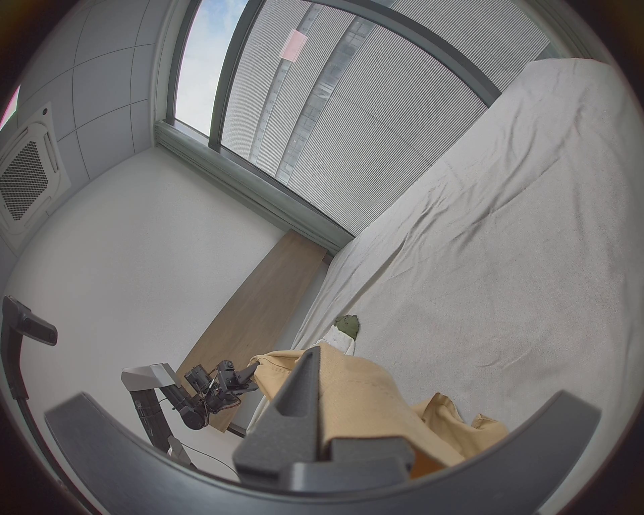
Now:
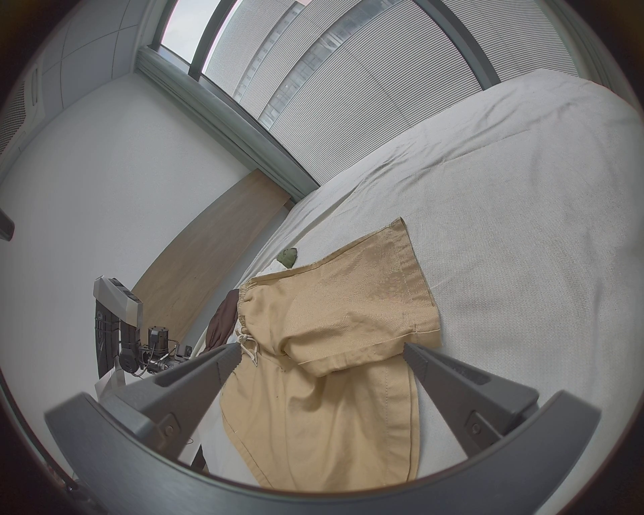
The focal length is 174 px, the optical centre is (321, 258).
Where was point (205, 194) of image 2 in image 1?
[246, 262]
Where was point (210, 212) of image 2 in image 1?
[253, 278]
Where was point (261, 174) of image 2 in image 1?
[295, 234]
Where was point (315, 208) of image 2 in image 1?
[360, 264]
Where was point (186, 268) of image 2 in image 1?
[238, 337]
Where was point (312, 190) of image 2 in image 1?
[347, 241]
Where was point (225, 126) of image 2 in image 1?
[254, 194]
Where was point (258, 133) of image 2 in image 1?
[286, 197]
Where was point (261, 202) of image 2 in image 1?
[300, 261]
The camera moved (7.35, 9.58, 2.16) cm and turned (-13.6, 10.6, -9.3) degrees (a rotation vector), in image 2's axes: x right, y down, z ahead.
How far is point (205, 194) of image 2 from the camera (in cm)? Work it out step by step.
Match in image 1: (246, 262)
Lens distortion: too large to triangulate
Depth by eye ~ 107.6 cm
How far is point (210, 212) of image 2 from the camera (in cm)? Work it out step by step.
Match in image 1: (253, 278)
Lens distortion: too large to triangulate
Depth by eye ~ 102.7 cm
